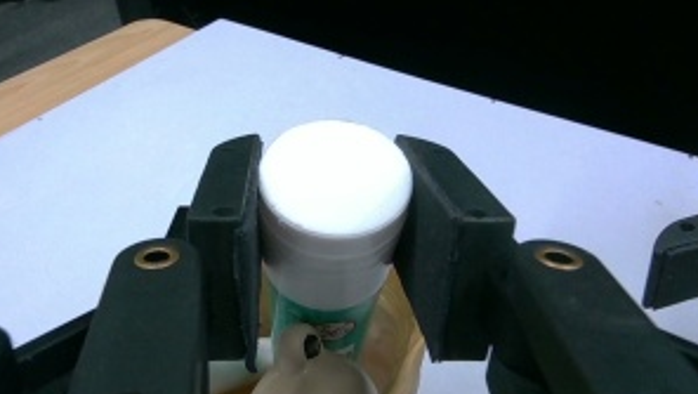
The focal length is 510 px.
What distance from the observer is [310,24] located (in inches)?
35.17

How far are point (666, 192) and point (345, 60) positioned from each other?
23.7 cm

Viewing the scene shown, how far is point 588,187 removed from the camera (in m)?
0.319

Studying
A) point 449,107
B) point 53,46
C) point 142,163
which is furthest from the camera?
point 53,46

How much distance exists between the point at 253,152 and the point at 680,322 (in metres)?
0.230

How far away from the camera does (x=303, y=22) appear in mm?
899

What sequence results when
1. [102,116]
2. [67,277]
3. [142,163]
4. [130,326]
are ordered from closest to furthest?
1. [130,326]
2. [67,277]
3. [142,163]
4. [102,116]

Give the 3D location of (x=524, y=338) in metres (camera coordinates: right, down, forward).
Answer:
(0.024, 0.020, 0.073)

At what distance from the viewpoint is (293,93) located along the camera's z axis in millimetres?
374

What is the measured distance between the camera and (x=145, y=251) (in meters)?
0.074

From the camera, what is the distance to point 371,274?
101mm

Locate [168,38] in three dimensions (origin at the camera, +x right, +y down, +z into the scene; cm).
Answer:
(-16.7, -14.7, 46.1)

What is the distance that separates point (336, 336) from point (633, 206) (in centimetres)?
25.5

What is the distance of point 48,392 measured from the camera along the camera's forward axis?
2.46 inches

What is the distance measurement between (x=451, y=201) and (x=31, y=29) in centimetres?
221.6

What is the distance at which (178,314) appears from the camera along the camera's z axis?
0.061m

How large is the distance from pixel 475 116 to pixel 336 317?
288 millimetres

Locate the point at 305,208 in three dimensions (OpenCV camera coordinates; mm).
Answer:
(-8, 2, 92)

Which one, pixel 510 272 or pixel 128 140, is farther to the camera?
pixel 128 140

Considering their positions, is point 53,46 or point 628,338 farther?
point 53,46

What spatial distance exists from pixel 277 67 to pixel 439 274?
13.58 inches

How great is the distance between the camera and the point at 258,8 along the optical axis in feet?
3.117

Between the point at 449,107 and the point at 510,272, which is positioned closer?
the point at 510,272
